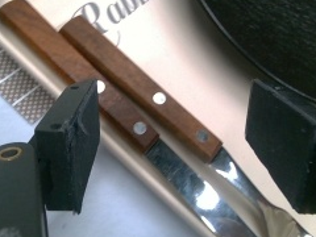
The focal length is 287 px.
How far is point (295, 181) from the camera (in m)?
0.080
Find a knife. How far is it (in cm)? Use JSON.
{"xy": [117, 105], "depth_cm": 13.4}
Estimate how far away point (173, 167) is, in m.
0.136
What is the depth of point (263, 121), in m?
0.096
